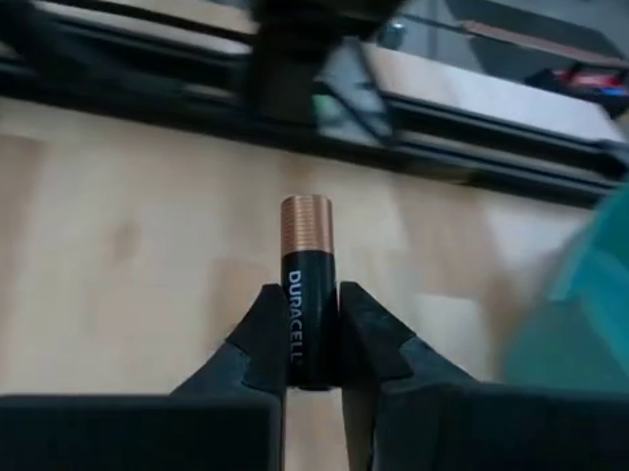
Can you measure the black-and-copper battery seen at (309, 284) to the copper-topped battery seen at (306, 209)?
[A] 4.1 cm
[B] 2.2 cm
Answer:
[B] 2.2 cm
What's the span of the black-and-copper battery seen at (309, 284) along its longest direction?
[A] 4.8 cm
[B] 9.9 cm
[C] 20.3 cm
Answer:
[A] 4.8 cm
Do you know how wide the copper-topped battery seen at (306, 209) is?
Answer:
1.3 cm
distance camera the black-and-copper battery seen at (309, 284)
[A] 9.9 cm
[B] 3.0 cm
[C] 5.5 cm
[D] 1.7 cm
Answer:
[A] 9.9 cm
What distance separates the copper-topped battery seen at (306, 209) from the camera?
[A] 6.6 cm
[B] 11.2 cm
Answer:
[B] 11.2 cm
